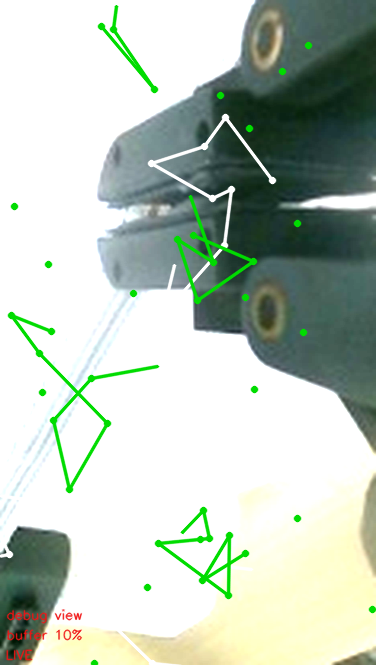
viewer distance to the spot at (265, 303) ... 2.8 in
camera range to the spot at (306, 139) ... 3.0 in
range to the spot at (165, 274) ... 3.4 in
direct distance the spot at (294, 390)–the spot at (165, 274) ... 4.6 in
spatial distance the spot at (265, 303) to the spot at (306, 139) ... 0.8 in
